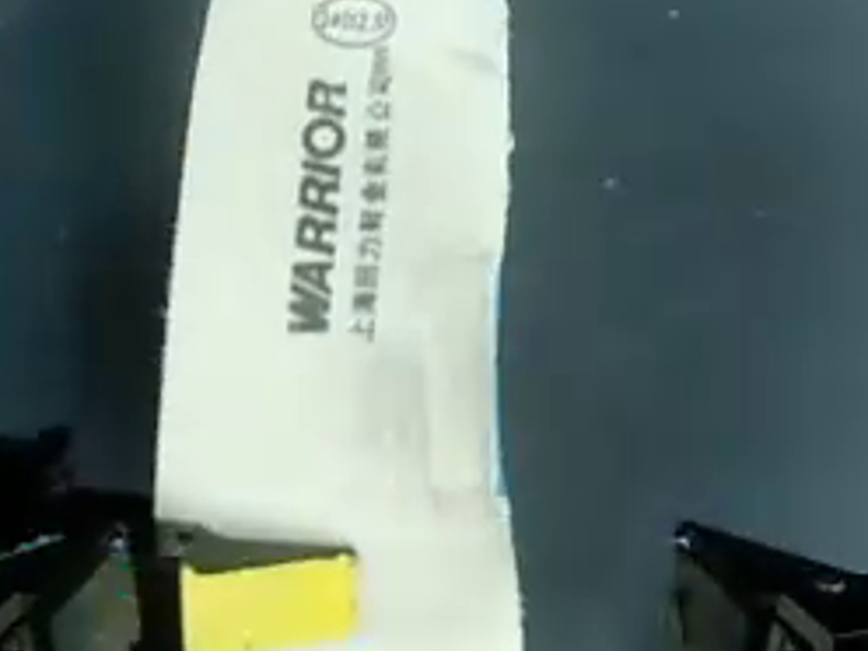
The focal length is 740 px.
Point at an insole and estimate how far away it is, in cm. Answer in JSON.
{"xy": [330, 330], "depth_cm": 15.0}
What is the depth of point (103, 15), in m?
0.305
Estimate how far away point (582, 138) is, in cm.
29.6
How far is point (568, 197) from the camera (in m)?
0.302
